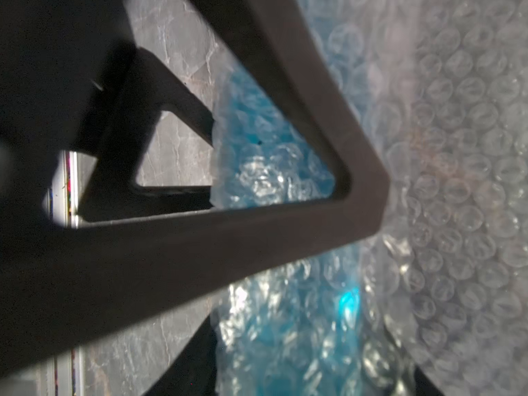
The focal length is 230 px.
Q: Does the ray from the fingers go within 5 centimetres of the bubble wrap at (474, 73)?
[A] No
[B] Yes
A: [A]
Q: What is the projected distance from the fingertips to the bubble wrap at (474, 73) along the approach direction?
[A] 3.8 centimetres
[B] 2.1 centimetres
A: [A]
